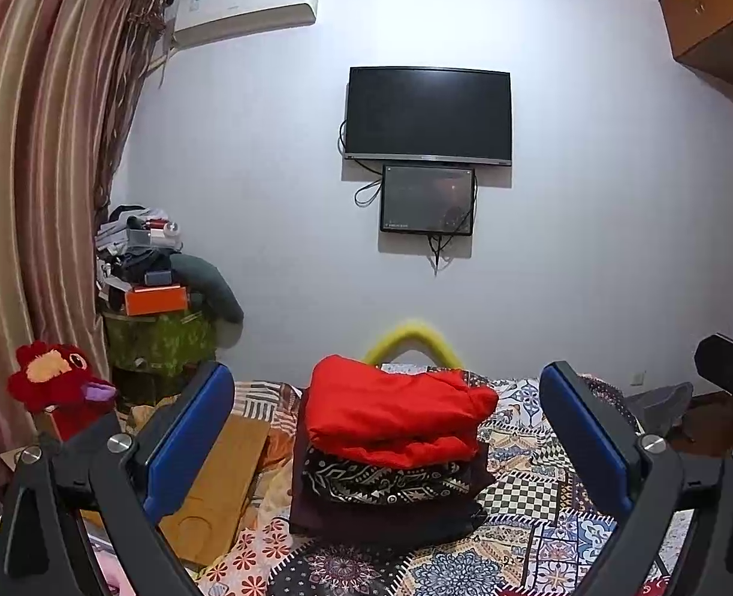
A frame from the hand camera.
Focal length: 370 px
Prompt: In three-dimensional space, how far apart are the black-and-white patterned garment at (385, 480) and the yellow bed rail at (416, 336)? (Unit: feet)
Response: 4.2 feet.

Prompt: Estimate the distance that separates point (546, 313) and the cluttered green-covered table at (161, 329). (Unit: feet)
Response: 5.7 feet.

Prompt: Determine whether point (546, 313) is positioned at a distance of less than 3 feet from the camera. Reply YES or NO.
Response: NO.

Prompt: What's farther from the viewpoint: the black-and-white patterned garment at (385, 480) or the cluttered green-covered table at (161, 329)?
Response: The cluttered green-covered table.

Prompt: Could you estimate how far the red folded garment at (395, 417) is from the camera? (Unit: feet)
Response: 1.4 feet.

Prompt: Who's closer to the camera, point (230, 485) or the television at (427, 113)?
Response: Point (230, 485).

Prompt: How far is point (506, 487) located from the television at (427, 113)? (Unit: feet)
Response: 4.7 feet.

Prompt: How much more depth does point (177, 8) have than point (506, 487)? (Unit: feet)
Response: 2.9 feet.

